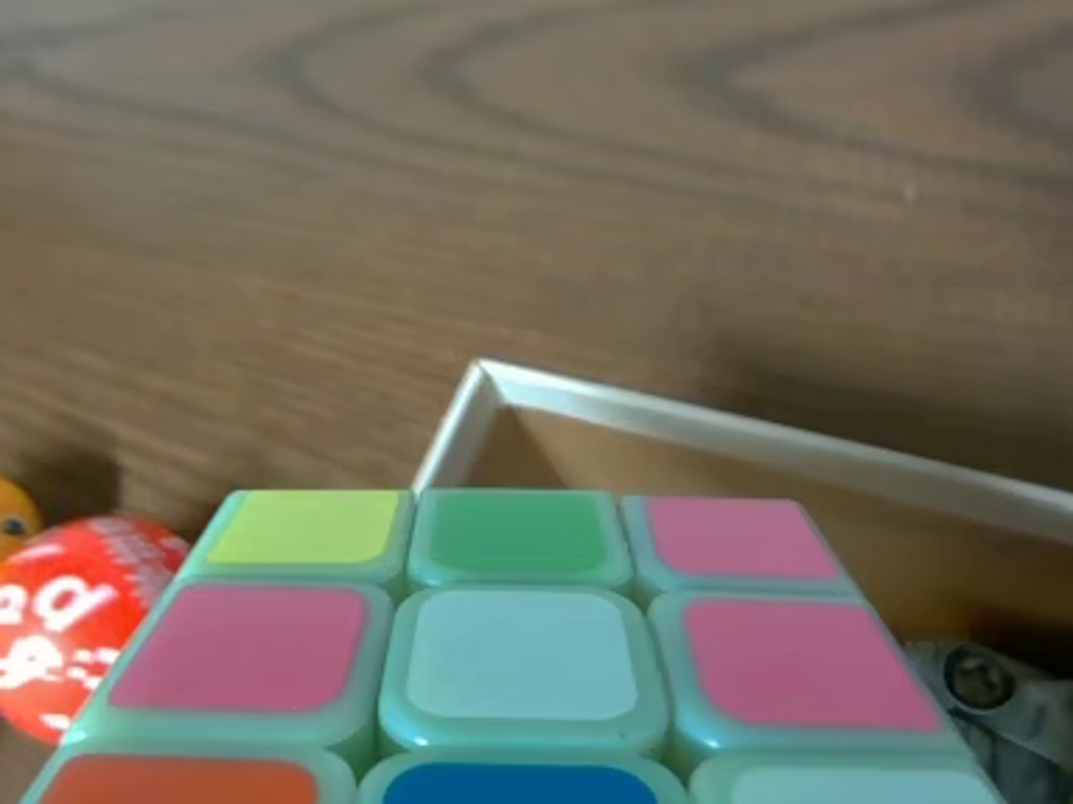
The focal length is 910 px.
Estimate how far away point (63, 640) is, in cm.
23.0
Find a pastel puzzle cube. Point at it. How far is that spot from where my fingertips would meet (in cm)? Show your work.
Where the fingertips would meet: at (511, 759), depth ≈ 9.5 cm
Pastel puzzle cube: at (522, 696), depth ≈ 7.3 cm
Ahead = object depth - fingertip depth = 7.3 - 9.5 = -2.2 cm
Right of the fingertips ≈ 0.1 cm
Down from the fingertips ≈ -1.3 cm
Total distance = √(ahead² + right² + down²) = √((-2.2)² + 0.1² + (-1.3)²) = 2.6 cm
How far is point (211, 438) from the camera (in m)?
0.320
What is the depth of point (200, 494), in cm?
31.1
